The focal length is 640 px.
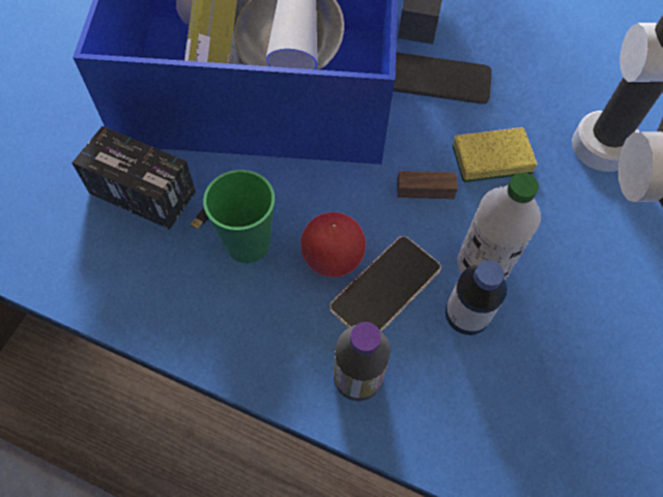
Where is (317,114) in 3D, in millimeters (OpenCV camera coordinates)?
(-18, -170, 812)

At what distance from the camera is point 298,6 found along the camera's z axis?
0.811 meters

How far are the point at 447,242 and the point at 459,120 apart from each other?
0.680 ft

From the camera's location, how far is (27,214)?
0.847 metres

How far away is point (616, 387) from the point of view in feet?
2.475

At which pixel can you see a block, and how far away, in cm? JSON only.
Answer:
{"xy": [427, 184], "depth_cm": 85.2}

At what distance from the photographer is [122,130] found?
2.859 feet

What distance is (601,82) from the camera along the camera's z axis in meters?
0.978

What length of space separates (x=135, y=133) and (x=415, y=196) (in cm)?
39.2

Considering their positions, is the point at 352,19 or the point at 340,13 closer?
the point at 340,13

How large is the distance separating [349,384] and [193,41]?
0.465 m

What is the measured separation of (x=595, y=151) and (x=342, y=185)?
34.9cm

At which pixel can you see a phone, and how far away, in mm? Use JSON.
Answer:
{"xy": [385, 285], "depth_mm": 801}

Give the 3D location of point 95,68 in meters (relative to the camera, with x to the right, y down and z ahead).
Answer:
(-0.283, -0.216, 0.767)

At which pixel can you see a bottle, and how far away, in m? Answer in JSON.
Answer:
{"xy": [477, 297], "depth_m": 0.703}

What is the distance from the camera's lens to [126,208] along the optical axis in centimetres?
84.6

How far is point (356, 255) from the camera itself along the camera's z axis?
0.768m

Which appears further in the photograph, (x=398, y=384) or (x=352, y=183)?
(x=352, y=183)

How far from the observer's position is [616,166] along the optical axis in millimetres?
885

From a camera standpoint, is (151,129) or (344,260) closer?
(344,260)
